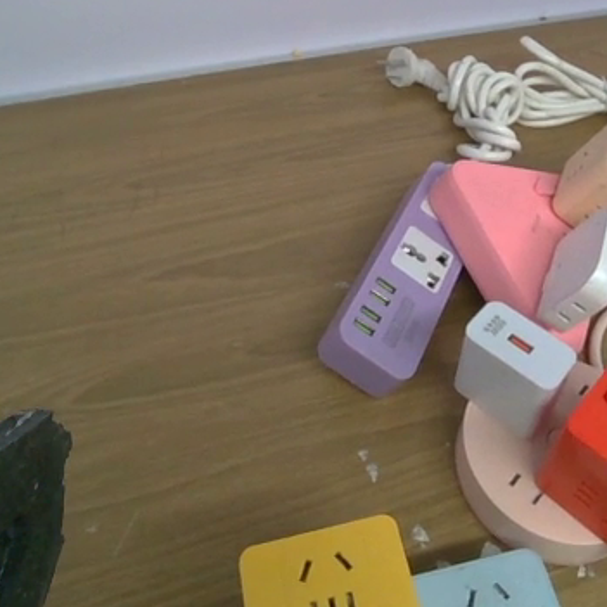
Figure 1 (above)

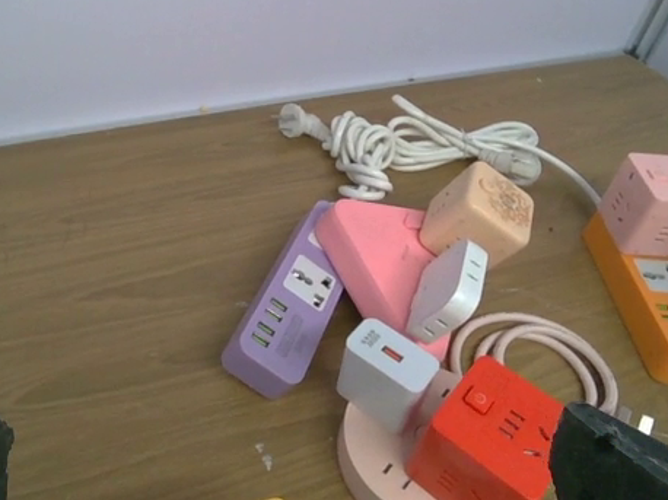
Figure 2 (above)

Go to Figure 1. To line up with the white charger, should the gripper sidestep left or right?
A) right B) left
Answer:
A
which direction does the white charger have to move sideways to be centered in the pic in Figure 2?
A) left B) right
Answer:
A
